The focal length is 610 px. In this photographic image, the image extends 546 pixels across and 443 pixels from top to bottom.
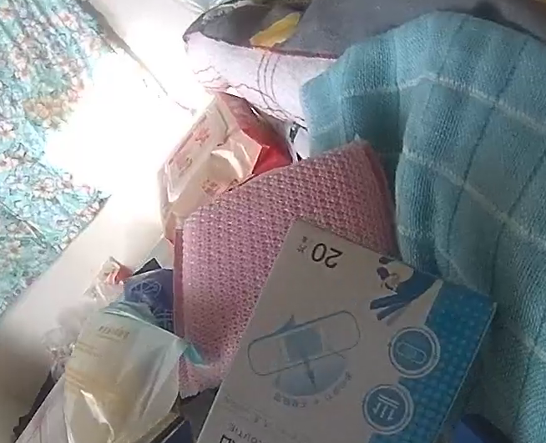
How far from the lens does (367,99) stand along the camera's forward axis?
29.1 centimetres

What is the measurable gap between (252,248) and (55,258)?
1922 millimetres

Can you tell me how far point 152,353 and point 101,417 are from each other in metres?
0.038

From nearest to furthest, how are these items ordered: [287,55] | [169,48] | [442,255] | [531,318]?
[531,318] < [442,255] < [287,55] < [169,48]

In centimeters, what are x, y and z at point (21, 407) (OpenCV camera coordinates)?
(-95.1, 67.2, 213.1)

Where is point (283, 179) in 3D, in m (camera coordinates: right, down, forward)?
(0.005, -0.019, 0.277)

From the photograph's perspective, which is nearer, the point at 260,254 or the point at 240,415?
the point at 240,415

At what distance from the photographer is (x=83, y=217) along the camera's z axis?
2.029 meters

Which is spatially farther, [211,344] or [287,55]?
[287,55]

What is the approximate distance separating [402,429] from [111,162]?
6.240ft

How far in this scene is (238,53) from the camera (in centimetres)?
47.2

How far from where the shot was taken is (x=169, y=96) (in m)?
1.936

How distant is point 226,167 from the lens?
51.3cm

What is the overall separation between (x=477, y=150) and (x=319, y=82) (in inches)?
5.42

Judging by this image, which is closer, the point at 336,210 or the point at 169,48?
the point at 336,210

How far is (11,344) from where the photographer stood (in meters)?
2.103

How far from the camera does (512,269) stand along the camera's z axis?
0.615ft

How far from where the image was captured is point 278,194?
0.276 meters

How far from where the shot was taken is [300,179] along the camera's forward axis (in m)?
0.273

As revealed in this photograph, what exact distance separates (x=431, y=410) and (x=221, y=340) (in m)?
0.106

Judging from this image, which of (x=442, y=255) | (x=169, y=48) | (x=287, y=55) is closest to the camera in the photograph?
(x=442, y=255)

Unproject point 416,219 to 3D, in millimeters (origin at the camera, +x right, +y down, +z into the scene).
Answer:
(54, -1, 235)
